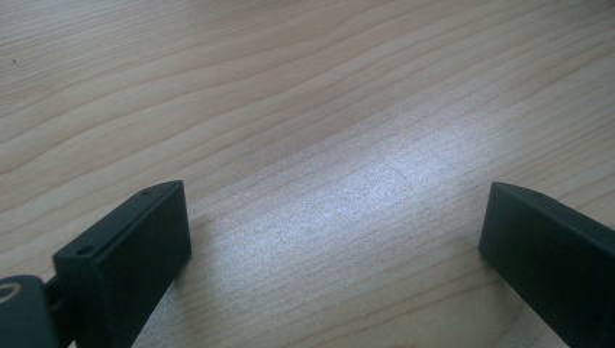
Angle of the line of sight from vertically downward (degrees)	26°
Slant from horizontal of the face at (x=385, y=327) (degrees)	0°
